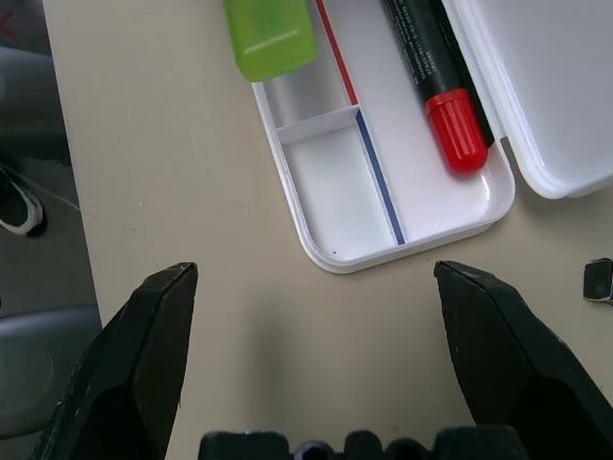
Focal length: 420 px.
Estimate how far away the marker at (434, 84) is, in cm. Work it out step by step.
Actual span ≈ 1.6 cm
Opposite edges: (419, 90), (458, 75)
Span in the image = sqrt((458 - 419)^2 + (90 - 75)^2) = 42 px
Depth = focal length * actual span / span in the image = 420 * 1.6 / 42 = 16.0 cm
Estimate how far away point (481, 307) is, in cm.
9.6
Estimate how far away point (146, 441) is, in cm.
8.2
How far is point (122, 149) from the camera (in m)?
0.191
